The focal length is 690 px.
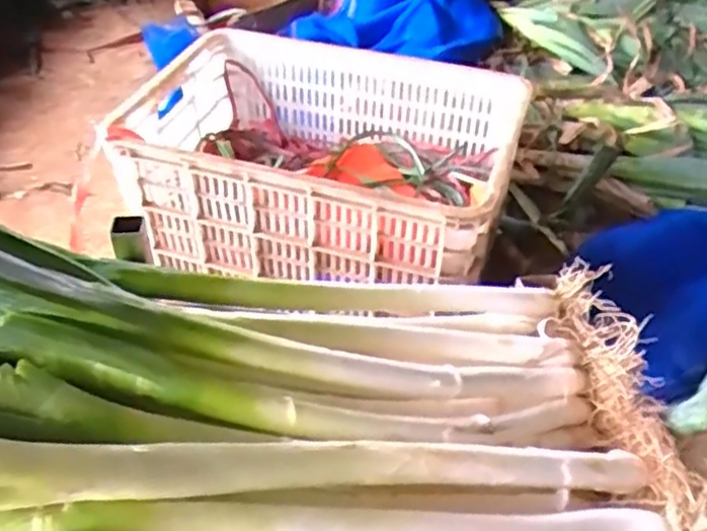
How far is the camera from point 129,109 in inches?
36.22

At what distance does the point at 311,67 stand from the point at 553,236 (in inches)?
19.88

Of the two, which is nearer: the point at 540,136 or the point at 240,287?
the point at 240,287

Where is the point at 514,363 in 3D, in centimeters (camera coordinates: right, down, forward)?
(13.0, 7.9, 56.2)

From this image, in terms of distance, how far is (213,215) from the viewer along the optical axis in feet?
2.97

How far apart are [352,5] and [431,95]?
56.4 cm

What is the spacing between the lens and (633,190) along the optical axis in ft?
3.90

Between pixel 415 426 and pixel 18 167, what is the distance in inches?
45.25

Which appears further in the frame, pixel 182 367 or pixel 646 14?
pixel 646 14

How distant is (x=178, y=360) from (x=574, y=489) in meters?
0.30

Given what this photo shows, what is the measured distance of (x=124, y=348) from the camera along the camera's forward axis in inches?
16.44

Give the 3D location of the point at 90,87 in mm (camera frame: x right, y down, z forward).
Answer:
(-653, -442, 1707)

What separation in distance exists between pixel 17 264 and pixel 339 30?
4.084ft

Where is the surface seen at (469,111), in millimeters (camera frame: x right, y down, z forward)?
(170, -226, 1018)

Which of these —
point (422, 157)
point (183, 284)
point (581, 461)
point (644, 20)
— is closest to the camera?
point (581, 461)

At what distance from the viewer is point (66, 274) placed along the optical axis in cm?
41.9

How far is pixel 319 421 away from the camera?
0.45 m

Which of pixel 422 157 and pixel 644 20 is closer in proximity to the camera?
pixel 422 157

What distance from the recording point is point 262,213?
2.856 feet

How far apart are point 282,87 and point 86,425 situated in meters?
0.78

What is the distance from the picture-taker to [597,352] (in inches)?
22.56

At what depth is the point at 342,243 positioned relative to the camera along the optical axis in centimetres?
86.2

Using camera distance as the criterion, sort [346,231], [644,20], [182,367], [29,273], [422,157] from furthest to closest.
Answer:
1. [644,20]
2. [422,157]
3. [346,231]
4. [182,367]
5. [29,273]
